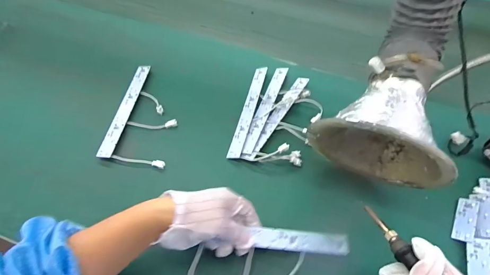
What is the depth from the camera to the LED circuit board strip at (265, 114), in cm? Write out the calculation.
Edges: (282, 68), (244, 154)
True size across the view ≈ 16.4 cm
Size in the image = sqrt((282 - 244)^2 + (154 - 68)^2) = 94 px
Focal length ≈ 300 px
Distance from the camera = focal length * true size / size in the image = 300 * 16.4 / 94 = 52.3 cm
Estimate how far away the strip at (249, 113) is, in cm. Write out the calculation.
Edges: (263, 67), (232, 158)
True size across the view ≈ 16.6 cm
Size in the image = sqrt((263 - 232)^2 + (158 - 67)^2) = 96 px
Distance from the camera = focal length * true size / size in the image = 300 * 16.6 / 96 = 51.9 cm
